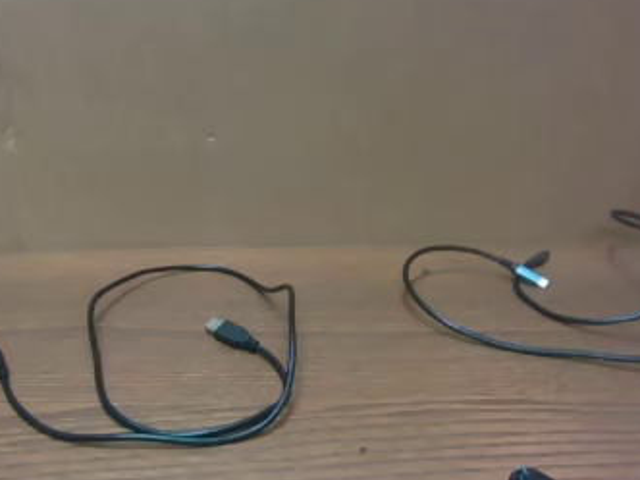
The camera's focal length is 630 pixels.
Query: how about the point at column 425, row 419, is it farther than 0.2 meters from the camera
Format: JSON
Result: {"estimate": true}
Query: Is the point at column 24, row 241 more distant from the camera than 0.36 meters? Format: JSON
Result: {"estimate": true}
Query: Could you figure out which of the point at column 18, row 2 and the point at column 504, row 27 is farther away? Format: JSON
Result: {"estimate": "point at column 504, row 27"}
